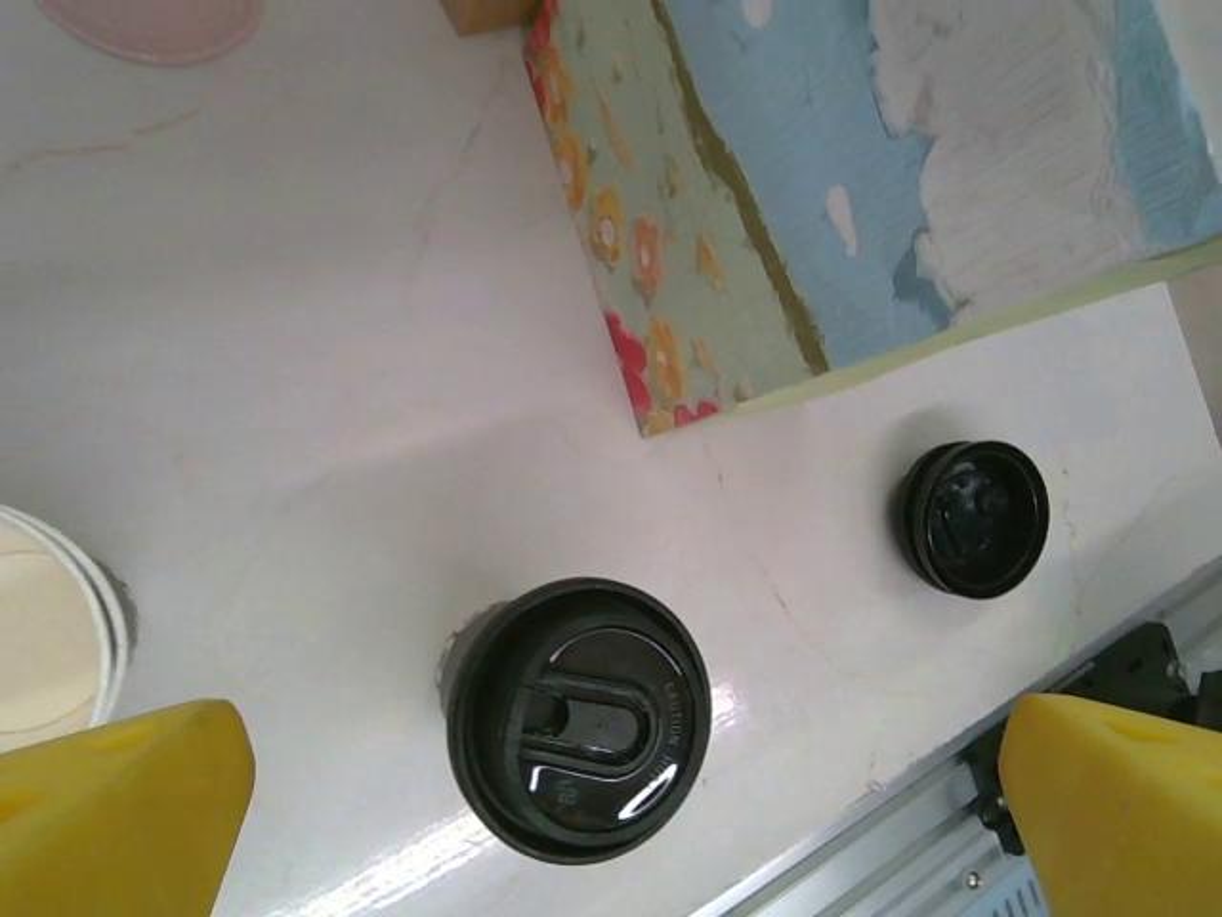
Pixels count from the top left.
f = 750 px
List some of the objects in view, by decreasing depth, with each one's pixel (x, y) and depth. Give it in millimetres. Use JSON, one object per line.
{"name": "small black bowl", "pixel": [972, 520], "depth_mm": 438}
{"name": "white paper cup", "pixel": [67, 675], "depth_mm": 261}
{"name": "painted box", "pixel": [770, 201], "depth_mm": 250}
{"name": "small black bowl", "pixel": [579, 719], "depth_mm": 227}

